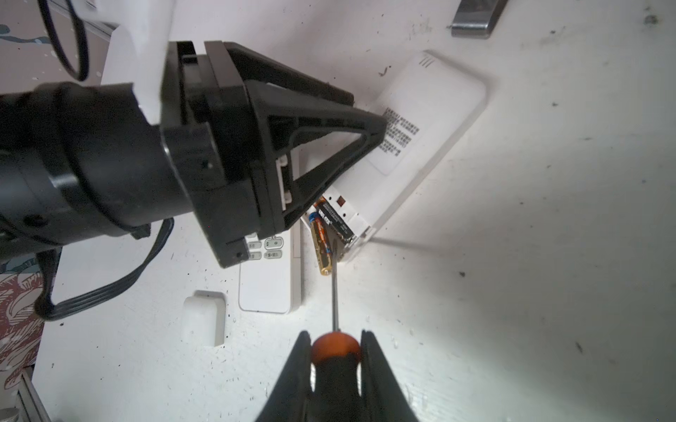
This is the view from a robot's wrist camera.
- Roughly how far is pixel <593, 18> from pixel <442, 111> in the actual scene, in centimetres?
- Roughly 8 cm.
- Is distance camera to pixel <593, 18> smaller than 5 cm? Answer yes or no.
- No.
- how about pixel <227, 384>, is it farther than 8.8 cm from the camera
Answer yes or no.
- Yes.
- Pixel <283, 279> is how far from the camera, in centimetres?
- Roughly 17 cm.
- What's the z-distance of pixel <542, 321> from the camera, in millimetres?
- Roughly 108 mm.
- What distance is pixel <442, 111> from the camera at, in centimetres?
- Roughly 13 cm.
